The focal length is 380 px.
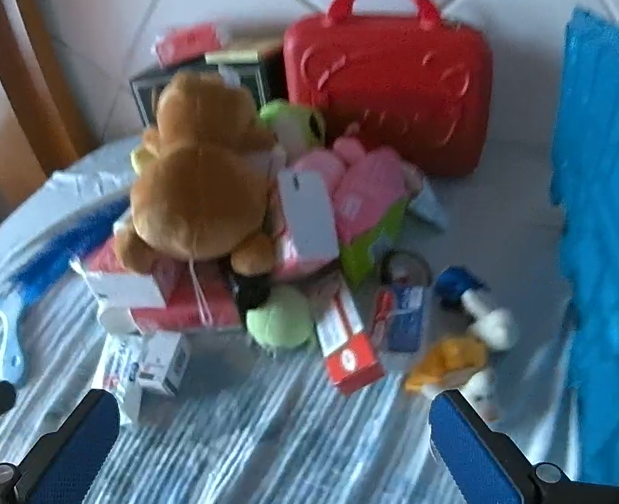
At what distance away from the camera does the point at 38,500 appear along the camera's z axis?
0.051 m

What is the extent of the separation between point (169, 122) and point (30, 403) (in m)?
0.354

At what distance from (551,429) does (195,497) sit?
1.063ft

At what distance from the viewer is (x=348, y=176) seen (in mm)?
398

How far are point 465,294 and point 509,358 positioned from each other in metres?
0.081

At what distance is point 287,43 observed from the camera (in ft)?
1.538

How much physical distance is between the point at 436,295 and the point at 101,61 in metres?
0.862

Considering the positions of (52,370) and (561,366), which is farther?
(52,370)

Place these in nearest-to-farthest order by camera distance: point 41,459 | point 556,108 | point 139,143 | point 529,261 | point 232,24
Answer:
point 41,459 < point 529,261 < point 556,108 < point 232,24 < point 139,143

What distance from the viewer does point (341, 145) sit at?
0.440 metres

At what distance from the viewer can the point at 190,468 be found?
10.99 inches

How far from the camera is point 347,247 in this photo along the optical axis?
0.363 meters

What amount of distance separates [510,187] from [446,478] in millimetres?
439

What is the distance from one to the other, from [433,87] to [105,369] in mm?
521

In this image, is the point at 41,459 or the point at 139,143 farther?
the point at 139,143

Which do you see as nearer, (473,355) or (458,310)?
(473,355)

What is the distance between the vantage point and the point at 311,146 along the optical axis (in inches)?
18.31

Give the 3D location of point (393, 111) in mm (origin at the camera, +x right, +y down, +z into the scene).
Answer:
(118, -193, 485)

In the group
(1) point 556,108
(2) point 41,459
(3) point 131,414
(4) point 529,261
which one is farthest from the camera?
(1) point 556,108

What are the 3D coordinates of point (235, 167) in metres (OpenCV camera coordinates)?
(-0.063, -0.074, 0.318)

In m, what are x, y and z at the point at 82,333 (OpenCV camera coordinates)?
(-0.280, 0.097, 0.398)

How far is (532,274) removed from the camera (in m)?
0.401

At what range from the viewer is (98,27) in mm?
646
